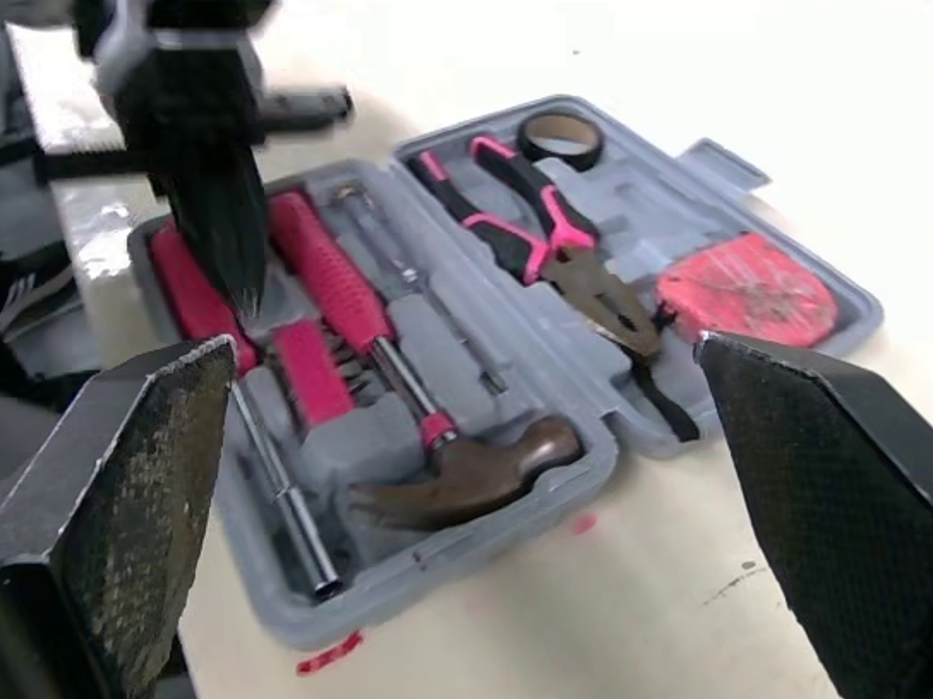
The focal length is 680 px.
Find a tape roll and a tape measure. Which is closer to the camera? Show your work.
Tape roll: at (558, 134), depth ~ 35.1 cm
Tape measure: at (743, 292), depth ~ 25.5 cm
Comparison: 25.5 < 35.1
Answer: tape measure
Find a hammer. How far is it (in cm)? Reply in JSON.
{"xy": [477, 477], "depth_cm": 20.5}
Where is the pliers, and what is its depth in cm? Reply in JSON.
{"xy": [547, 230], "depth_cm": 29.2}
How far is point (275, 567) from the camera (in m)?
0.19
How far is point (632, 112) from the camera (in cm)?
38.8
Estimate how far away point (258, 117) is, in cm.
25.2
